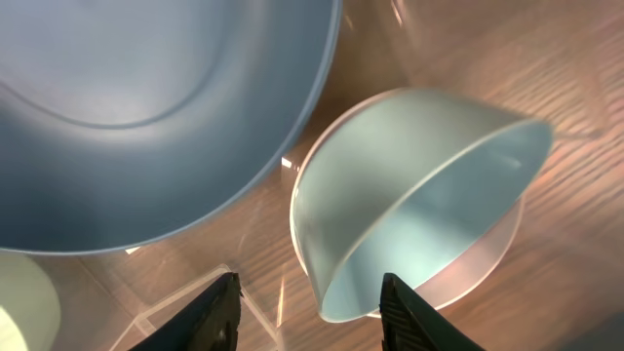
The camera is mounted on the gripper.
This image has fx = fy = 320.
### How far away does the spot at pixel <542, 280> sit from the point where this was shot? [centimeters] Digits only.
24.3

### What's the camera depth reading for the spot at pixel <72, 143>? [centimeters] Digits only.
17.2

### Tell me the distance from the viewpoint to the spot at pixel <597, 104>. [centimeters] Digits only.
21.1

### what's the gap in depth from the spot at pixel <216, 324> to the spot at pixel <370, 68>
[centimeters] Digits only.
11.4

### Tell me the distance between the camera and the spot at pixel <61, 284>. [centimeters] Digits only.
19.9

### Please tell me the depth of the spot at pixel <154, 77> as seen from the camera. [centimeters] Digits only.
17.5

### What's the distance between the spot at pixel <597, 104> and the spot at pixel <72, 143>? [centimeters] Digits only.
32.8

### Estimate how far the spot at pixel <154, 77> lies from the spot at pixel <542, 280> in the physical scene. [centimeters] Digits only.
30.6

